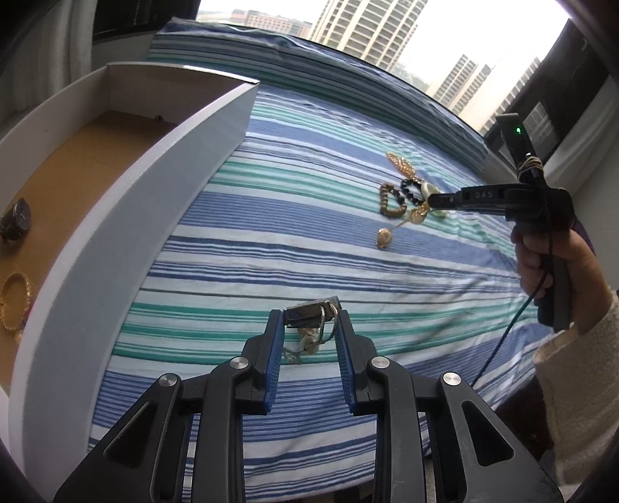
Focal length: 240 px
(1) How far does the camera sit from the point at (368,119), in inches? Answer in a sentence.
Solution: The z-distance from the camera to the point at (368,119) is 21.9 in.
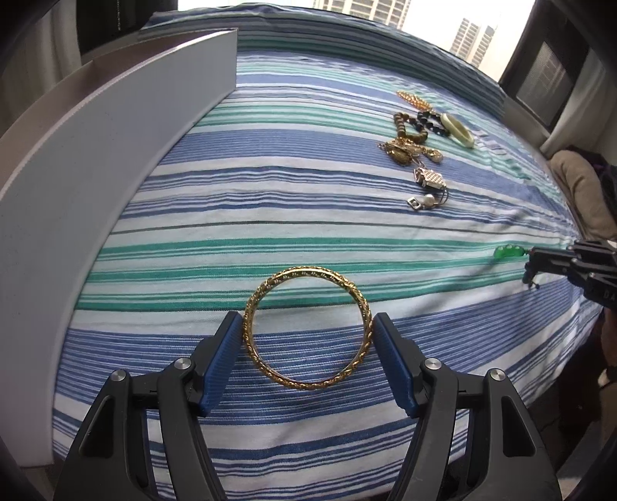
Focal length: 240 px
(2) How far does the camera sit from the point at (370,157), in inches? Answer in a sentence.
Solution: The z-distance from the camera to the point at (370,157) is 8.9 in.
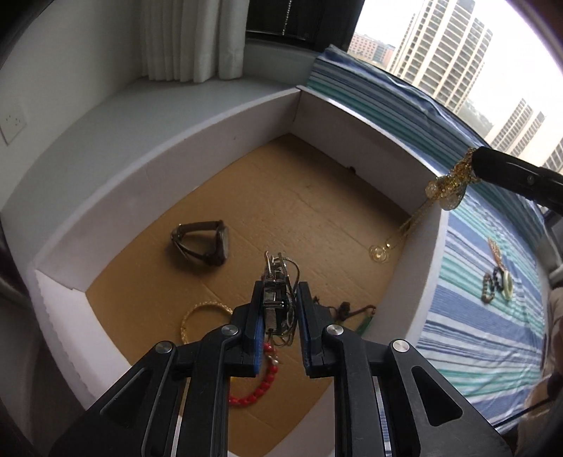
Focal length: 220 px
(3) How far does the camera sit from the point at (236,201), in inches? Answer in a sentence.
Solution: The z-distance from the camera to the point at (236,201) is 11.4 in.
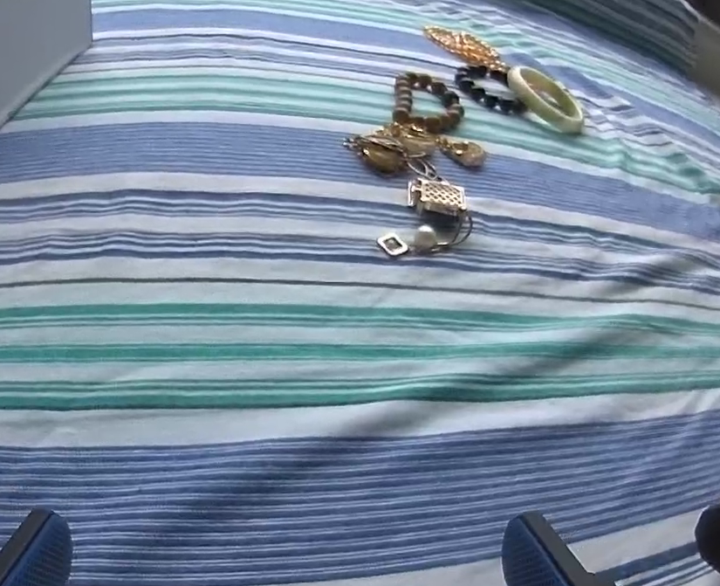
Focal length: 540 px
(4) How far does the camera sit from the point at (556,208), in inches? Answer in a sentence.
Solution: The z-distance from the camera to the point at (556,208) is 13.1 in.
